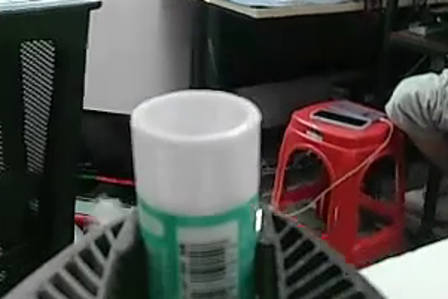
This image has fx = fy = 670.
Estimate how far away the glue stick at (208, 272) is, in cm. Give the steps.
Actual size ≈ 1.8 cm
Edges: (149, 272), (253, 272)
Size in the image = 253 - 149 = 104 px
Depth = focal length × actual size / size in the image = 670 × 1.8 / 104 = 11.6 cm
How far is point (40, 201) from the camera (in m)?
0.67
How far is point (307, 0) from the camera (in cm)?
222.0
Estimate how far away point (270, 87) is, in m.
2.61
